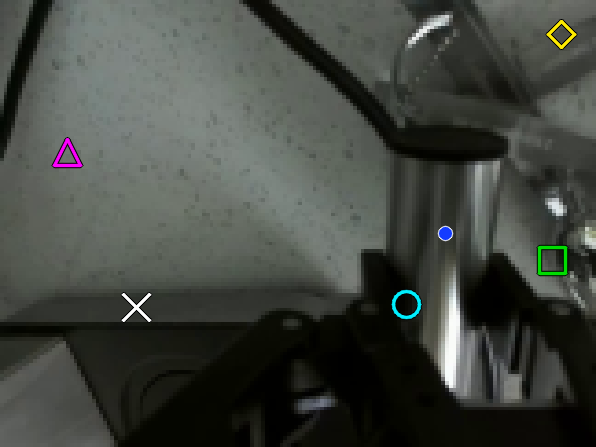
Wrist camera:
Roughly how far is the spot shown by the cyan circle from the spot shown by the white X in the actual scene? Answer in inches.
7
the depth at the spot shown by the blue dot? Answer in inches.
5
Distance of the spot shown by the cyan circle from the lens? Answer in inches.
6
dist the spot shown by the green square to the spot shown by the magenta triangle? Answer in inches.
10
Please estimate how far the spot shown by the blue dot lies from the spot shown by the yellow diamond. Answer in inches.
3
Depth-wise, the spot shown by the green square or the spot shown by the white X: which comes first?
spot shown by the green square
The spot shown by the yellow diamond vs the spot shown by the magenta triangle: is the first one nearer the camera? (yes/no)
Yes
